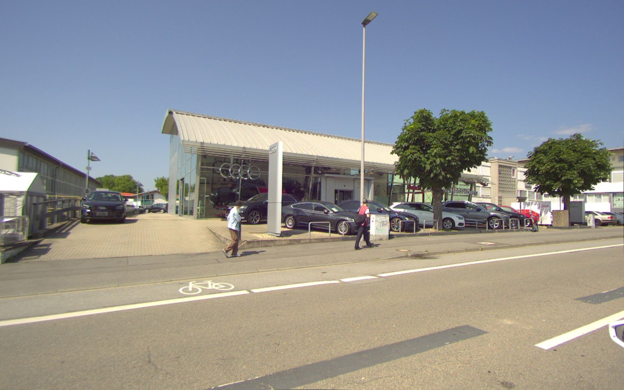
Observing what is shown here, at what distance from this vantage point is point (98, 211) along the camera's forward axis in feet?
49.1

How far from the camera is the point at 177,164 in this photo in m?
26.5

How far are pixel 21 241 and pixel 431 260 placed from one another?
12.1 m

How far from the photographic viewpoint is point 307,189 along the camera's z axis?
22.5m

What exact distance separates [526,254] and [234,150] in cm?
1572

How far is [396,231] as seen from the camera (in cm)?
1477

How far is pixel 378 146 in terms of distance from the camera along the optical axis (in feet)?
99.0

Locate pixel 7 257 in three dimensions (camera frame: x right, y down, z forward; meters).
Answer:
(-8.14, 1.52, 8.48)

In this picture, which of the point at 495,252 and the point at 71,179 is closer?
the point at 495,252

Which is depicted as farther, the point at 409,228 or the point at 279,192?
the point at 409,228

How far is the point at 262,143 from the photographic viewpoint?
69.2 ft

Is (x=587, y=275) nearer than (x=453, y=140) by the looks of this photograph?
Yes

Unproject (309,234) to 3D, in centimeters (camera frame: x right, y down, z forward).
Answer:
(-20, 147, 1333)

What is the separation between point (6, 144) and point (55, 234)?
10.5 metres

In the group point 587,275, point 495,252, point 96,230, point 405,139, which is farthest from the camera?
point 405,139

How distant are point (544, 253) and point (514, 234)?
22.1 ft

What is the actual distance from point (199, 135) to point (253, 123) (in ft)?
27.7

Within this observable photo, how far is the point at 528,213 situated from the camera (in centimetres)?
2417

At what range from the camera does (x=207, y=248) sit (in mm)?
10974

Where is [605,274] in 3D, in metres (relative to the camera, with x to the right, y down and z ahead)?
(6.42, 1.63, 7.05)

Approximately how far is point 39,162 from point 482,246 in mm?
27281

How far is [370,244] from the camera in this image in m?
11.8

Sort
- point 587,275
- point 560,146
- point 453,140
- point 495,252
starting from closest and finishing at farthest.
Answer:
point 587,275 → point 495,252 → point 453,140 → point 560,146
